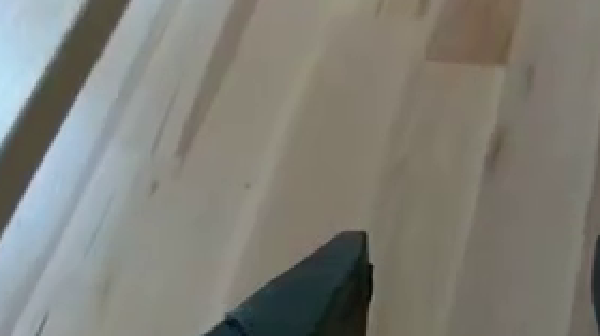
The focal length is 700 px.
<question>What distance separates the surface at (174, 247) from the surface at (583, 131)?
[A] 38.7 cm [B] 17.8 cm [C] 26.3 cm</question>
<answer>[B]</answer>
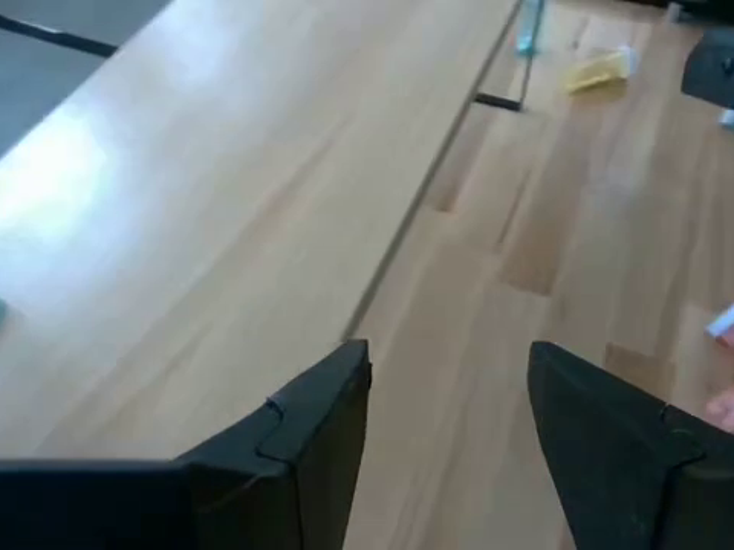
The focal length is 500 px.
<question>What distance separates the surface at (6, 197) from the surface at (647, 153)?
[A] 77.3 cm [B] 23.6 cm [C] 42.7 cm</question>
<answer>[C]</answer>
